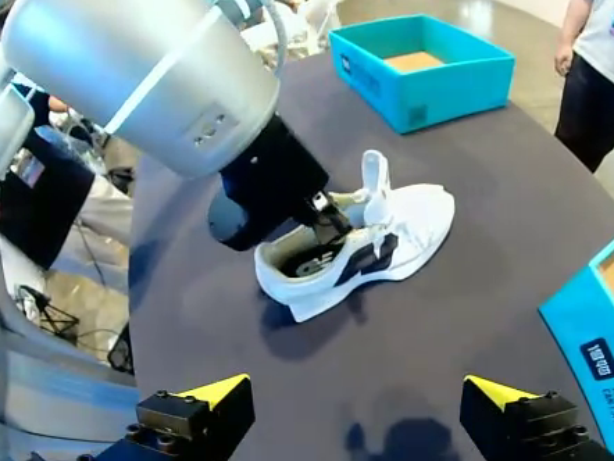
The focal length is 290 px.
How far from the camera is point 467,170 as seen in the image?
1.505 ft

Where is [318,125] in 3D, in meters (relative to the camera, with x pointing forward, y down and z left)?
(0.630, -0.236, -0.020)

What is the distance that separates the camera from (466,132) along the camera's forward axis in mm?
512

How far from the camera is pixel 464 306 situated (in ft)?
1.107

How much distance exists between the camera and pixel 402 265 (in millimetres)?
370

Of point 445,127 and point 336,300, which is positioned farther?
point 445,127

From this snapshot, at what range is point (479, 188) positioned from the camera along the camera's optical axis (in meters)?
0.431

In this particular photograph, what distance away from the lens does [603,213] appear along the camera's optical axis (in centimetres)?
33.2

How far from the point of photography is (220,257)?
499mm

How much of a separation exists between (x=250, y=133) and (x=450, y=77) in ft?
1.553

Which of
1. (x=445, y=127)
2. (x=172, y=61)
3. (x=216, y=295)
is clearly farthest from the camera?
(x=445, y=127)

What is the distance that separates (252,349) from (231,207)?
231mm

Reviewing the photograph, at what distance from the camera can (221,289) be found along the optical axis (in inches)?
18.22

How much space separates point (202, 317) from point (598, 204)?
0.747m

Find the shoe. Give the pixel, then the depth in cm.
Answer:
(409, 233), 35.4 cm

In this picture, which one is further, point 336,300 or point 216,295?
point 216,295

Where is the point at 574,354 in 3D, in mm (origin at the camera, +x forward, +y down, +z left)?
(227, 147, -334)

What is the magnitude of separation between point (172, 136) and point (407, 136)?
1.624 feet
